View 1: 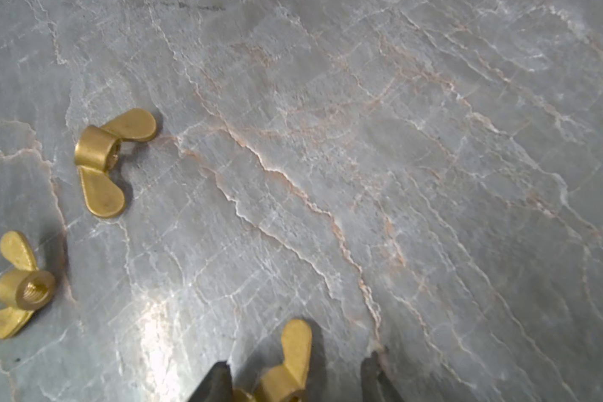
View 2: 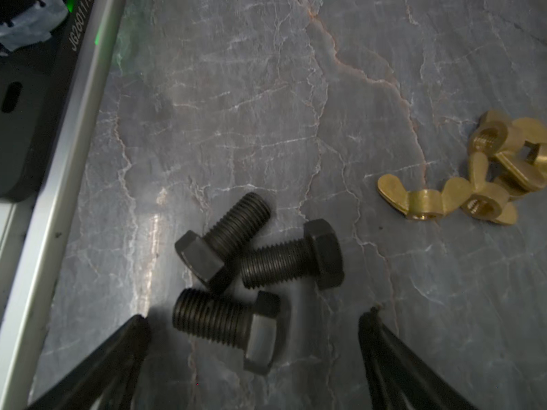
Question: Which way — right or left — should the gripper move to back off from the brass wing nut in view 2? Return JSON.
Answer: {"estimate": "left"}

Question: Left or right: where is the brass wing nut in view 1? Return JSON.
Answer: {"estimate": "left"}

